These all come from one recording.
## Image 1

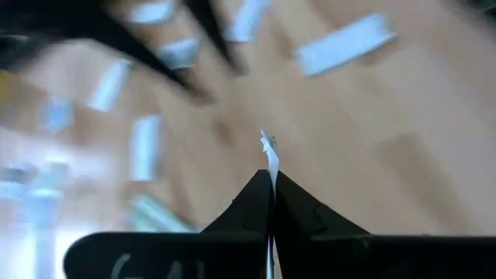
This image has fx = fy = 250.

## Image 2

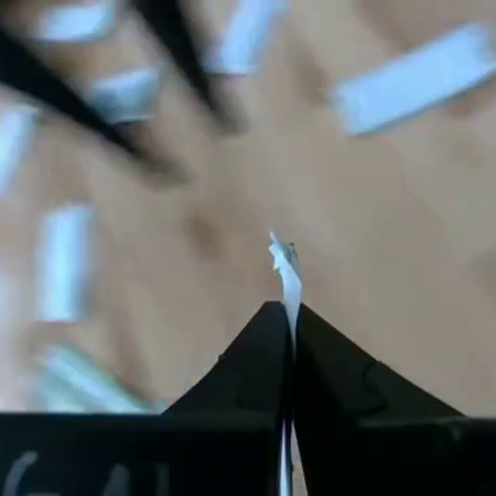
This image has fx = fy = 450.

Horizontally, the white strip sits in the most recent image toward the right.
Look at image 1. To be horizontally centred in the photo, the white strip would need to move left.
